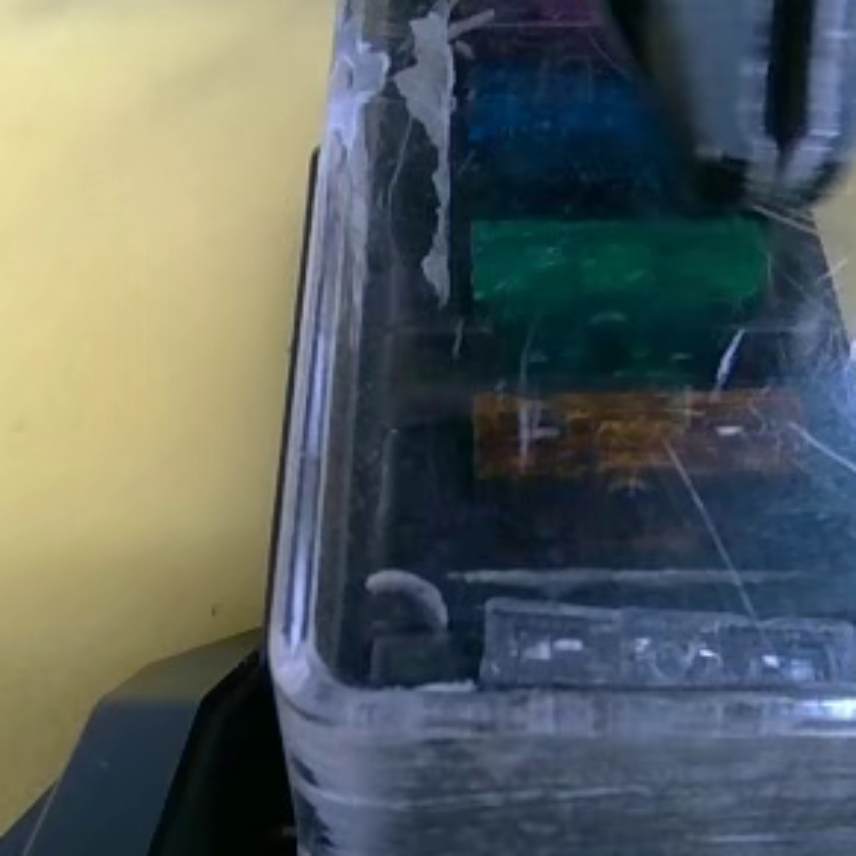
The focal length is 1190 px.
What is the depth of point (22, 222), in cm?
14.3
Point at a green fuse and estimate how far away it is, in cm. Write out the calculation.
Location: (592, 301)
Endpoints: (475, 303), (763, 297)
Size in the image = sqrt((763 - 475)^2 + (303 - 297)^2) = 288 px
Physical size ≈ 1.8 cm
Depth = focal length * physical size / size in the image = 1190 * 1.8 / 288 = 7.4 cm
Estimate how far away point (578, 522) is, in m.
0.07
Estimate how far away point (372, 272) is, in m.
0.08
